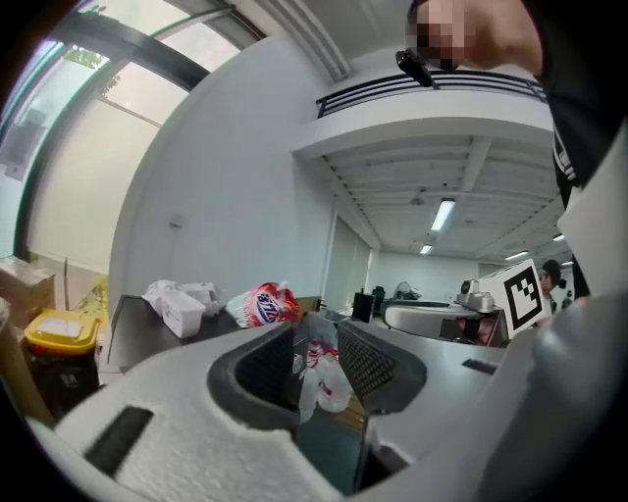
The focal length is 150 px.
Is pixel (327, 185) or is pixel (306, 189) the farther one from the camera? Tell me briefly.
Pixel (327, 185) is further away.

Is pixel (281, 115) or is pixel (332, 231) the farther one from the camera? Tell me briefly.
Pixel (332, 231) is further.

Please verify whether the lens is less than 0.6 meters from pixel (255, 139). True or false?
false

Find the distance between pixel (412, 165) and the camera. Tell me briefly.
Looks like 1.56 meters.

